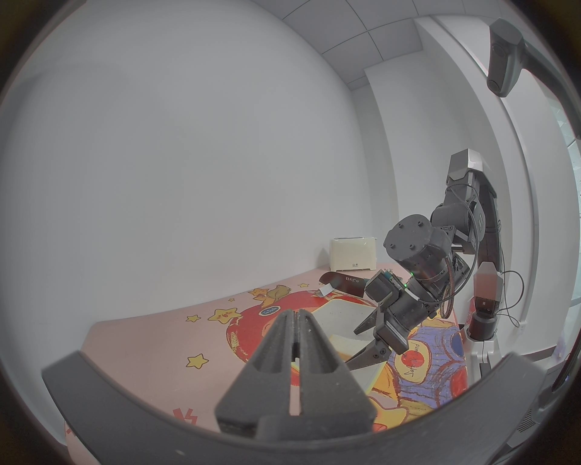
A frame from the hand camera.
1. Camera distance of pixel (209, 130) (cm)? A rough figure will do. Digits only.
45
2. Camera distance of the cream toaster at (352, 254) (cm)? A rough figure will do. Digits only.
73
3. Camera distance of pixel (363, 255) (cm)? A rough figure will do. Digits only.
72
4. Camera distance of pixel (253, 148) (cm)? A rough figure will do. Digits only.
58
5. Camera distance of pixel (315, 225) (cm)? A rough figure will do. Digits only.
84
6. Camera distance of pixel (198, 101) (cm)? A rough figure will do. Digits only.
40
